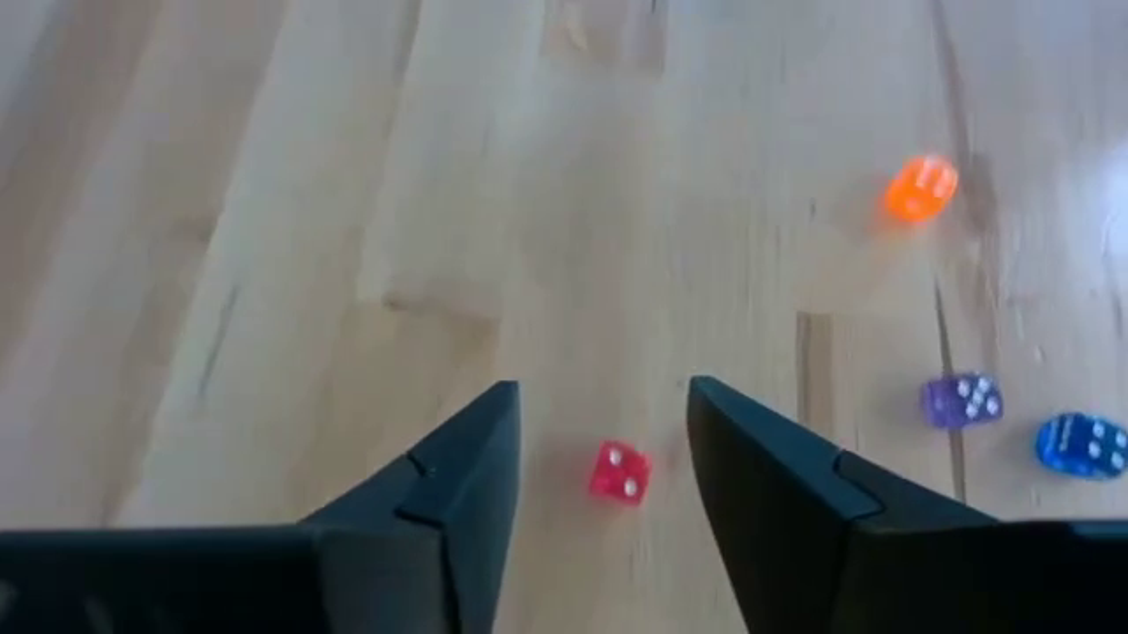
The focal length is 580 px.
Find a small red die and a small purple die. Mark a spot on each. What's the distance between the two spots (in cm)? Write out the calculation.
Small red die: at (621, 476), depth ≈ 14.6 cm
Small purple die: at (961, 397), depth ≈ 15.3 cm
Gap across the image ≈ 9.5 cm
Depth gap = 15.3 − 14.6 = 0.7 cm
Distance = √(gap across the image² + depth gap²) = √(9.5² + 0.7²) = 9.5 cm
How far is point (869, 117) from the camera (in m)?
0.193
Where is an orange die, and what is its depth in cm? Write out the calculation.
Pixel: (922, 187)
Edge pixels: (900, 171), (944, 207)
Span in the image = √((944 − 900)² + (207 − 171)²) = 57 px
True span ≈ 1.7 cm
Distance from the camera = focal length × true span ÷ span in the image = 580 × 1.7 ÷ 57 = 17.3 cm
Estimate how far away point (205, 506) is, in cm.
14.9
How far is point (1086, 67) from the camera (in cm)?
20.2
